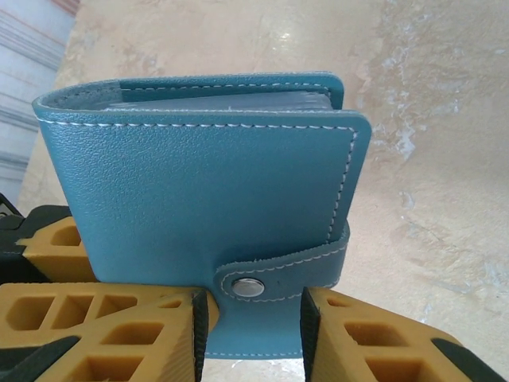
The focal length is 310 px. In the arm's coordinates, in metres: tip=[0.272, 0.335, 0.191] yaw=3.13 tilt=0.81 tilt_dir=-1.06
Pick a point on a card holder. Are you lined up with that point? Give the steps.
Card holder: at (189, 189)
Going straight down, the gripper lands at: (256, 301)
Error right in the picture: about -0.002 m
Error up in the picture: about 0.029 m
Picture right, in the arm's axes = (cos(yaw), sin(yaw)) = (cos(3.13), sin(3.13)) = (-1.000, 0.012)
Picture up, in the arm's axes = (-sin(yaw), cos(yaw)) = (-0.012, -1.000)
Move = error right * picture right + error up * picture up = -0.002 * (-1.000, 0.012) + 0.029 * (-0.012, -1.000) = (0.002, -0.029) m
Target = tip + move = (0.272, 0.335) + (0.002, -0.029) = (0.274, 0.306) m
Distance to move = sqrt(0.002^2 + (-0.029)^2) = 0.029 m
Lined up (within 0.02 m)? 0.029 >= 0.02, so no
